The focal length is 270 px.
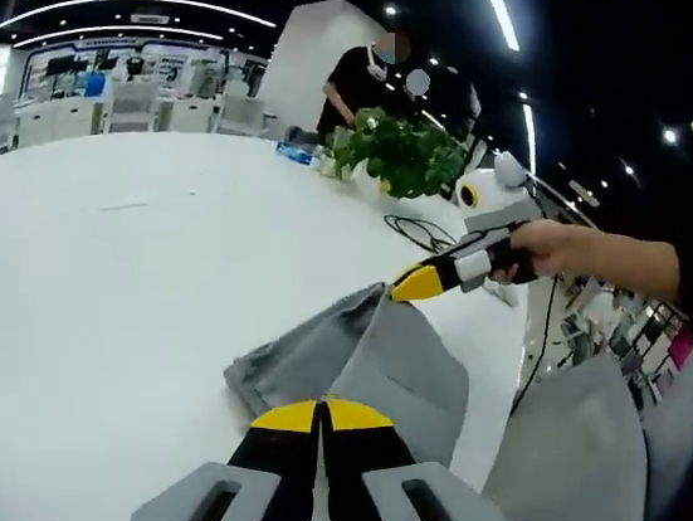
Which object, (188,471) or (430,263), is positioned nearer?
(188,471)

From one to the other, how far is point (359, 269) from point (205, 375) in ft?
0.949

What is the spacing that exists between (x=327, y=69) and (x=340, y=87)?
1513 mm

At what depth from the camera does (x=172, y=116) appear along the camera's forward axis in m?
1.866

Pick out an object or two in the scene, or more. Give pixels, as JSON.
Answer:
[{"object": "crumpled grey cloth towel", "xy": [354, 364]}]

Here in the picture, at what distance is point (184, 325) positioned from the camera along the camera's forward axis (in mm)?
209

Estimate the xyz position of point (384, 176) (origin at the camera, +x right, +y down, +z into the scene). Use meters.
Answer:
(0.103, -0.227, 0.696)

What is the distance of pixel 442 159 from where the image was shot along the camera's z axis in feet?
2.252

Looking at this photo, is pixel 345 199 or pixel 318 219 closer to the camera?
pixel 318 219

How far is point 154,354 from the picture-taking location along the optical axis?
170mm

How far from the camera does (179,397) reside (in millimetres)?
153

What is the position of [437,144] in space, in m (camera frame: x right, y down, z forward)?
(0.259, -0.333, 0.678)

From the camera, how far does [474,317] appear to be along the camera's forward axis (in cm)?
46.1

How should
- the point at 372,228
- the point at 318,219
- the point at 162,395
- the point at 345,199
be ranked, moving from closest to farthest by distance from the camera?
the point at 162,395 < the point at 318,219 < the point at 372,228 < the point at 345,199

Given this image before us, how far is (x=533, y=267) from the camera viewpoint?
0.237 meters

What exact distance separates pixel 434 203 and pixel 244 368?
4.450 ft

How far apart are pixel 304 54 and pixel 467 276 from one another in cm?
363.0

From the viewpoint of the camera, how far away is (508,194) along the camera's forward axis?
9.14 inches
